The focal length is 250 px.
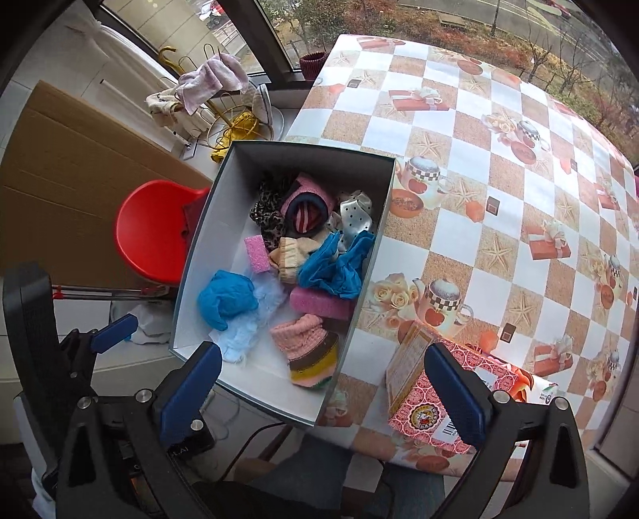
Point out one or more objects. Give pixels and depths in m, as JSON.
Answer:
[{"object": "white box", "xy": [200, 248], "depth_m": 0.276}, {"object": "checked tablecloth", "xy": [499, 180], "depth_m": 0.274}, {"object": "pink patterned carton", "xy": [419, 383], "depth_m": 0.148}]

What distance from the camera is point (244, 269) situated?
1.143ft

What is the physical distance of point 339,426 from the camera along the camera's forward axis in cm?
29.1

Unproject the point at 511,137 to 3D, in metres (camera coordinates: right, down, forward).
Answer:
(0.311, -0.223, 0.269)

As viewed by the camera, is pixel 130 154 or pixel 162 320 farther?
pixel 162 320

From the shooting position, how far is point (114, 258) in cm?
68.0

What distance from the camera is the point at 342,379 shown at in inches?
12.01

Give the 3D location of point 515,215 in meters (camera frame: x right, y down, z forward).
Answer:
(0.277, -0.082, 0.266)

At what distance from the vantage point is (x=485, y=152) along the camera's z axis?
0.282 m

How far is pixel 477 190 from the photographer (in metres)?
0.283

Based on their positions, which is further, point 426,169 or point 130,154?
point 130,154

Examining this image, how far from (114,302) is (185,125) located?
969mm

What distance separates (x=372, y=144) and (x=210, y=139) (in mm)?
1118

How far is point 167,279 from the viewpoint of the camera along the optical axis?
57.2cm

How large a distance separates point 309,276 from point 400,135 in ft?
0.840

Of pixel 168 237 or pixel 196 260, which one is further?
pixel 168 237

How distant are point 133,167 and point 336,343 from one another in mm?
834

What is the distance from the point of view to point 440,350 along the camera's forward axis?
0.321 ft
